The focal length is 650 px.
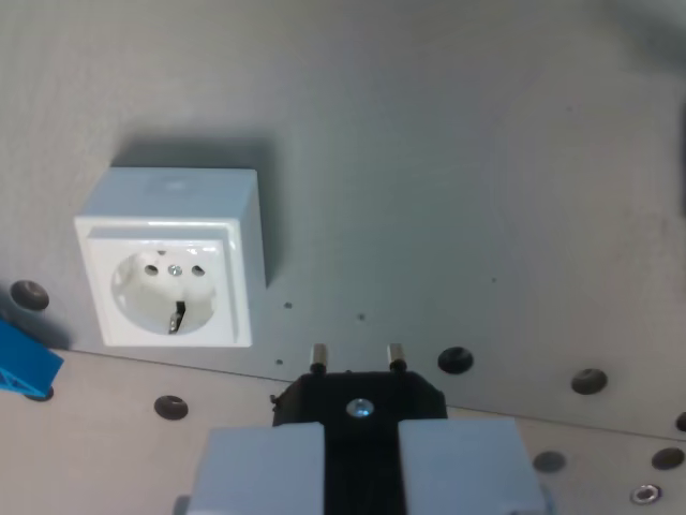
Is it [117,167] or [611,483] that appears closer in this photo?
[117,167]

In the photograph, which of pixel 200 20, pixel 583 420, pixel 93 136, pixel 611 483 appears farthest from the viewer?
pixel 611 483

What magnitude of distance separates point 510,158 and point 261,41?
0.363ft

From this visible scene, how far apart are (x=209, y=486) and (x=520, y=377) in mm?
262

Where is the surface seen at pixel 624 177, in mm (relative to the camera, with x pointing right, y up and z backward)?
(116, 36, -273)

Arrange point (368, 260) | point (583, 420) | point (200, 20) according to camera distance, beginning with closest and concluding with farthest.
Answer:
point (200, 20) → point (368, 260) → point (583, 420)

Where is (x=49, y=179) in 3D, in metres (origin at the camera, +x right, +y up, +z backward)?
(-0.127, 0.036, -0.280)

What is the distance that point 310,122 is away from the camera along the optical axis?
26.3 centimetres

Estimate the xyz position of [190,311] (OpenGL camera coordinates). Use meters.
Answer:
(-0.064, -0.020, -0.267)

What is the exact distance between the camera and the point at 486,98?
25.6 cm

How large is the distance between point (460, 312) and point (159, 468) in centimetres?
19.7

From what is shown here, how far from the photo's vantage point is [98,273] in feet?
0.81

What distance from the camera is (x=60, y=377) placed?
34.0cm

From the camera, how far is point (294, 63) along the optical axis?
25.1cm

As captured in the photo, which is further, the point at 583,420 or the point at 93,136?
the point at 583,420

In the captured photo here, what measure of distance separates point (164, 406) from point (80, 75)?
0.578ft

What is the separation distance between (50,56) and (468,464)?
232 millimetres

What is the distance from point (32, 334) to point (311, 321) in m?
0.14

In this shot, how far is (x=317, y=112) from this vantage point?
10.27 inches

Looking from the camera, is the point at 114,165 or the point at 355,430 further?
the point at 114,165

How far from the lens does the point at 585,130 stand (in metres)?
0.26

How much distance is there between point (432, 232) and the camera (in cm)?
28.9

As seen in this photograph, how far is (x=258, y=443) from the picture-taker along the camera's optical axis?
0.10m
